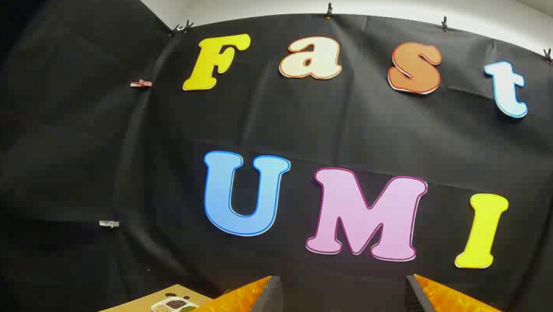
Q1. Measure the surface at (363, 79) to the surface at (352, 224), straight line. A rough figure will do.
A1. About 54 cm.

Q2. Estimate how far from the lens the surface at (365, 196) is. A rough figure will do.
A2. Somewhere near 72 cm.

Q3. If I'm looking through this camera, how far away is the surface at (263, 46)? A rough figure will do.
A3. About 93 cm from the camera.

Q4. Straight-line distance, the surface at (365, 196) to the surface at (179, 95)? A rough figure will do.
A4. My estimate is 89 cm.

Q5. Which has the lower depth value, the surface at (179, 95) or the surface at (363, 79)?
A5. Closer: the surface at (363, 79)

Q6. depth of the surface at (352, 224)
A rough figure will do.
A6. 72 cm or so.

Q7. Distance between the surface at (263, 46) and the surface at (340, 241) please
A rough figure will do.
A7. It comes to 86 cm.

Q8. How far does the surface at (461, 278) lie from the point of view of this shot? A rough figure will do.
A8. About 57 cm from the camera.

